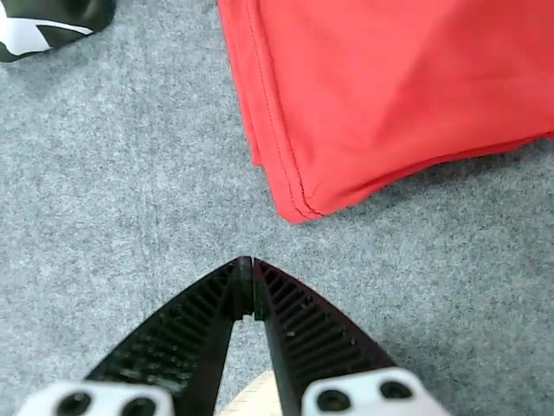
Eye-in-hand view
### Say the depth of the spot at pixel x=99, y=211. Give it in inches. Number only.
9.8

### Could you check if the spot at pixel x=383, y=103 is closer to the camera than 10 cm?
no

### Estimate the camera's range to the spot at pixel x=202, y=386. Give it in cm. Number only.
8.8

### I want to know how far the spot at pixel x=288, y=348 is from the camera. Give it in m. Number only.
0.090

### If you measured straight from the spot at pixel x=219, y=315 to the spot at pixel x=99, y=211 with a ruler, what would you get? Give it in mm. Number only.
175

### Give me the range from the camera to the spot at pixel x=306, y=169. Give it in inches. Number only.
8.3

